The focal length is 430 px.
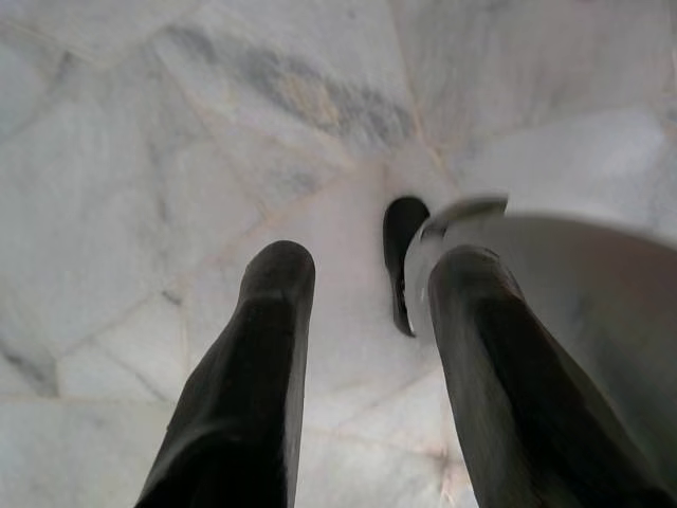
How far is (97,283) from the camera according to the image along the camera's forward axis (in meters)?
0.637

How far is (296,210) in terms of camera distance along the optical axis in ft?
2.027

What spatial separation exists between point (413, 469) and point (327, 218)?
1.283 ft

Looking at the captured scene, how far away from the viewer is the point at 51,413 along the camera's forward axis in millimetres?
646

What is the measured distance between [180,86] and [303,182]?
22.7 cm

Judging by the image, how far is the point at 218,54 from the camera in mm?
616

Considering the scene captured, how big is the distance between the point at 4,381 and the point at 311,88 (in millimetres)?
632

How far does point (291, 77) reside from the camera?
2.008 ft

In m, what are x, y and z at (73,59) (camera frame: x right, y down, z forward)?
(-0.393, -0.287, 0.625)

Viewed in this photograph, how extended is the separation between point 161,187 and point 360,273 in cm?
31.6

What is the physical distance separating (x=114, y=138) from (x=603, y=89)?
27.79 inches

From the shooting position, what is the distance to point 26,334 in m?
0.642

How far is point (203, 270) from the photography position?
2.063ft

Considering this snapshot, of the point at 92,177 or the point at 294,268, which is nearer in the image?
the point at 294,268

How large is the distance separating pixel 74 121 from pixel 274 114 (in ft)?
0.975

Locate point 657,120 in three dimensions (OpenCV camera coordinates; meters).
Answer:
(0.447, -0.192, 0.604)

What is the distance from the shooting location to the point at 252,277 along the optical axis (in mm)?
90

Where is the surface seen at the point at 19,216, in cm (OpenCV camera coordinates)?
(-48.1, -5.9, 63.7)

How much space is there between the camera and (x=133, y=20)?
0.621 meters

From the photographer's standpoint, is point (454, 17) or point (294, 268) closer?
point (294, 268)

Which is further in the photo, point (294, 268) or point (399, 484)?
point (399, 484)
